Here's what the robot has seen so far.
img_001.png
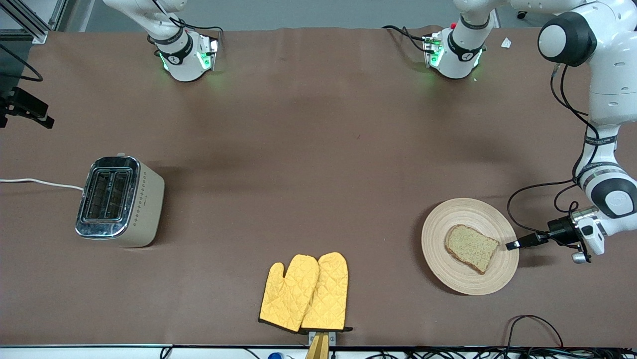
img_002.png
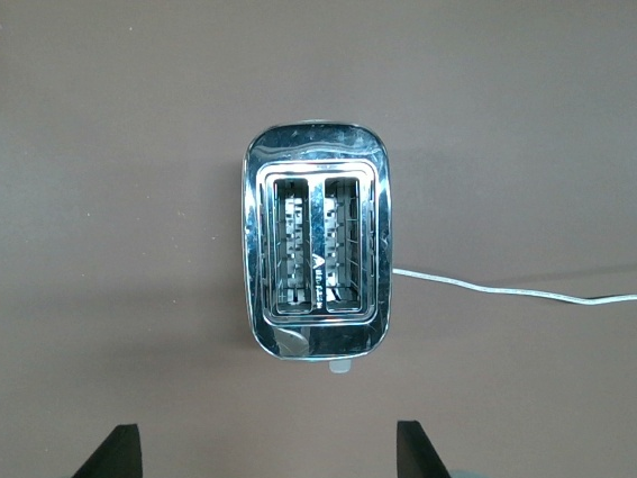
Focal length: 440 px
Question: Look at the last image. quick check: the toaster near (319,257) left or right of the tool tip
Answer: right

